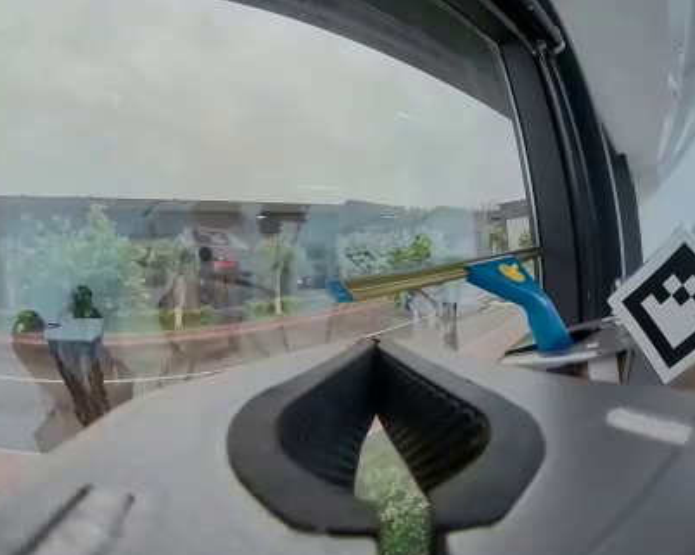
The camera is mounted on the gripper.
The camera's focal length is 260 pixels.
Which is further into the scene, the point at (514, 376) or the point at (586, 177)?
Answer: point at (586, 177)
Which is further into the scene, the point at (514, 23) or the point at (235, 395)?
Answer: point at (514, 23)
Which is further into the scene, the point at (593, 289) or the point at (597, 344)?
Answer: point at (593, 289)
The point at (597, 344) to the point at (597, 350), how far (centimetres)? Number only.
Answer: 0.9
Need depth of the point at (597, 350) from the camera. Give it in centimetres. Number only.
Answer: 13.4
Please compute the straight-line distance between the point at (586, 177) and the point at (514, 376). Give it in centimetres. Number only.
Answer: 39.4
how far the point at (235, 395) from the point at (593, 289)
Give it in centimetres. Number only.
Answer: 44.5
